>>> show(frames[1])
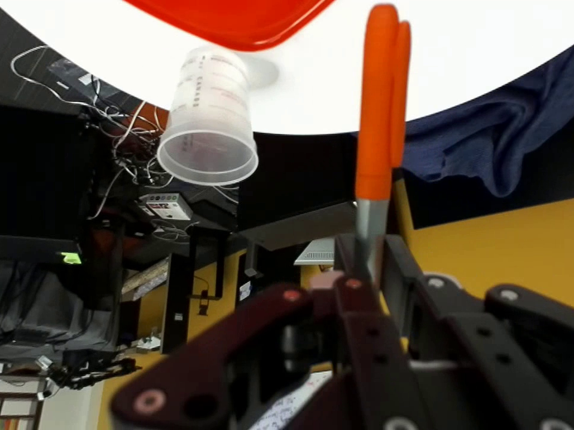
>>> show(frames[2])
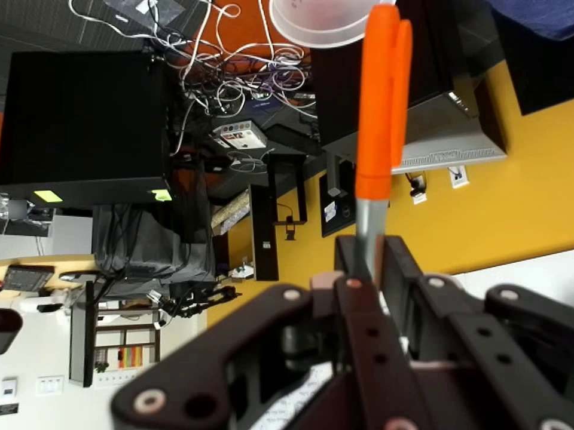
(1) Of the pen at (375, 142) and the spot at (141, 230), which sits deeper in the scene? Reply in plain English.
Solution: My answer is the spot at (141, 230).
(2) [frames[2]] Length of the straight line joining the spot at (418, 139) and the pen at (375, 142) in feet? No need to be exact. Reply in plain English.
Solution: My estimate is 5 ft.
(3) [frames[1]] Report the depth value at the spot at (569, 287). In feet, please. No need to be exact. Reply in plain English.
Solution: About 4 ft from the camera.
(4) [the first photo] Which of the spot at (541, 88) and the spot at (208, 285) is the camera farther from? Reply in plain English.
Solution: That would be the spot at (208, 285).
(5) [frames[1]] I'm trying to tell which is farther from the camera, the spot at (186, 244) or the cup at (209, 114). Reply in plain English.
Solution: Farther: the spot at (186, 244)
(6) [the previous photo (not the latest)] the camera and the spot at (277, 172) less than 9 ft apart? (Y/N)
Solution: Y
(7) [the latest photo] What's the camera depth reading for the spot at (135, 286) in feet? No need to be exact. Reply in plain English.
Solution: 6 ft or so.
